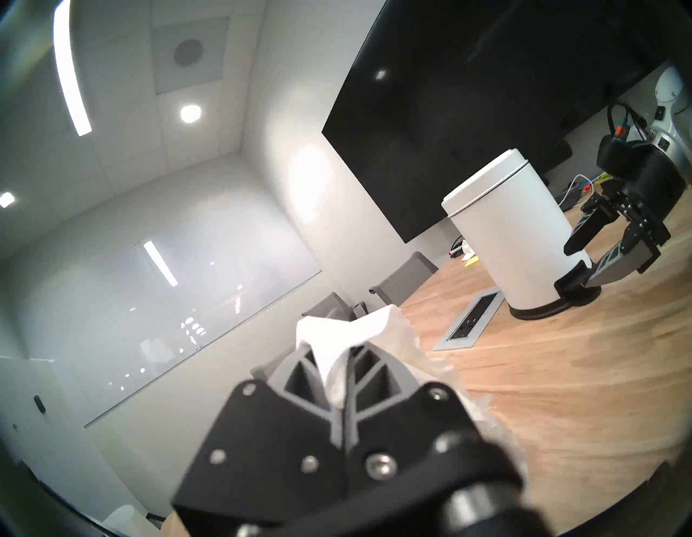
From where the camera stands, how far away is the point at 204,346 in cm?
229.0

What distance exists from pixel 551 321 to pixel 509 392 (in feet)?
0.50

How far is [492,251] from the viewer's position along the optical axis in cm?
44.0

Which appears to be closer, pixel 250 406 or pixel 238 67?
pixel 250 406

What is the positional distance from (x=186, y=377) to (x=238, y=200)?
187.6cm

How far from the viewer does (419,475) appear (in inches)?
1.72

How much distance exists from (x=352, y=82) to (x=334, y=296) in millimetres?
2004

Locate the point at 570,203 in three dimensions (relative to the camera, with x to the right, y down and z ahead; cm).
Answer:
(76.3, -21.1, 78.2)

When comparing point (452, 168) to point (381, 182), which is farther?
point (381, 182)

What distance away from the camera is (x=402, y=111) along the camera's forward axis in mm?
1239

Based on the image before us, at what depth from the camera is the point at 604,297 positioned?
0.33 metres

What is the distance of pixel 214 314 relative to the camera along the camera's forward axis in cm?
241.3

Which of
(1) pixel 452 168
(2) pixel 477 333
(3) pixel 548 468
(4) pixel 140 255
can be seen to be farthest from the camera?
(4) pixel 140 255

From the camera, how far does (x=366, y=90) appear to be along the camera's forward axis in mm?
1317

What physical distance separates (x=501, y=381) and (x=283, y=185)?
8.967ft

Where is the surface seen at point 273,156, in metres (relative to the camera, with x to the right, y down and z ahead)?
(-0.708, -1.112, 2.582)

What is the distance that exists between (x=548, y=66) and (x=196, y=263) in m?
2.88

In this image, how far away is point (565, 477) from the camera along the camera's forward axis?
167 mm

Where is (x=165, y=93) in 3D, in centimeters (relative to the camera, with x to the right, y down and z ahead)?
(-145.0, -140.0, 181.3)

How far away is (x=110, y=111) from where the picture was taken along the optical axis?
1.59m

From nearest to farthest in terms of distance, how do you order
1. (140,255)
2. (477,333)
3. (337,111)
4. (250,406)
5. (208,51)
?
(250,406) < (477,333) < (337,111) < (208,51) < (140,255)

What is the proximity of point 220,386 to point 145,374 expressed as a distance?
2.178 ft

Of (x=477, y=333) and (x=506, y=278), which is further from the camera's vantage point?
(x=477, y=333)
